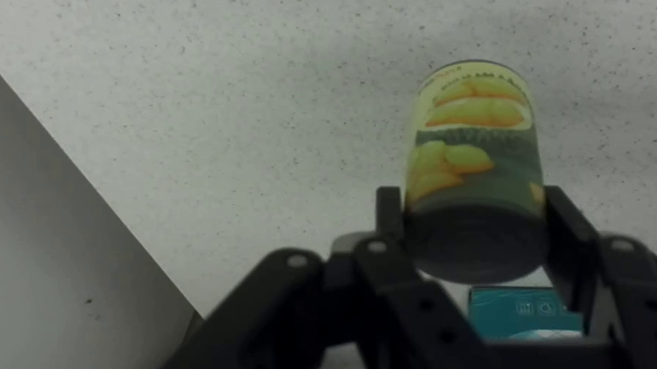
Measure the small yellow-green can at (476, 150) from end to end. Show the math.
Real span ≈ 7.6 cm
Edges: (476, 60), (476, 283)
Apparent span = 283 − 60 = 223 px
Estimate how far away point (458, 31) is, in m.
0.28
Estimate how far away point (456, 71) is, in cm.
18.6
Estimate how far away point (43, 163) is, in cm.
46.7
